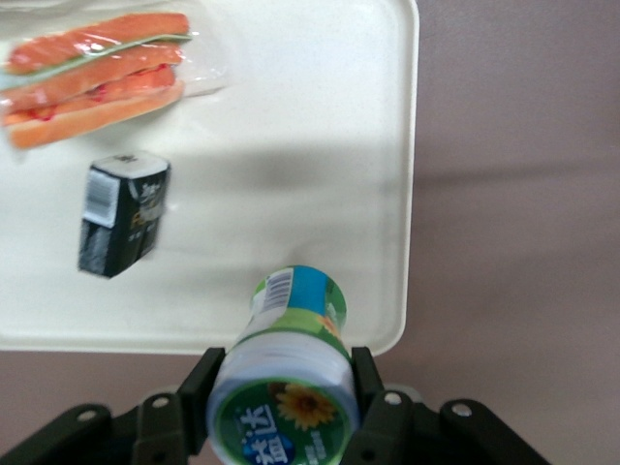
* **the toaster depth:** not in the image
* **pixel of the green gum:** x=287, y=379
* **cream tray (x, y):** x=320, y=173
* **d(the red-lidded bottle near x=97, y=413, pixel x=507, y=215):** can't see any red-lidded bottle
